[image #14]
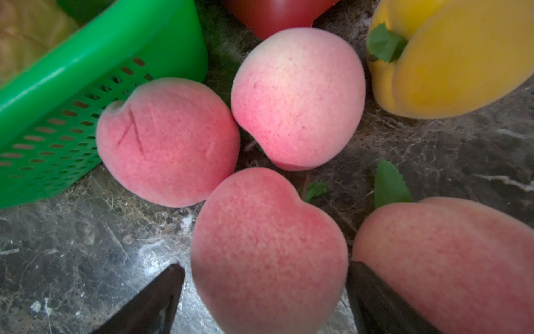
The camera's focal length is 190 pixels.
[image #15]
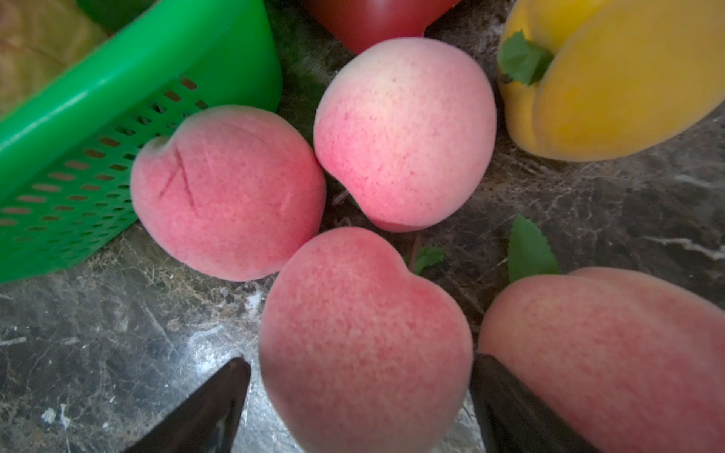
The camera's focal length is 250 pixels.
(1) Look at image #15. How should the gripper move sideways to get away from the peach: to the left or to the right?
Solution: Right.
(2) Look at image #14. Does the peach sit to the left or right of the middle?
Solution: Left.
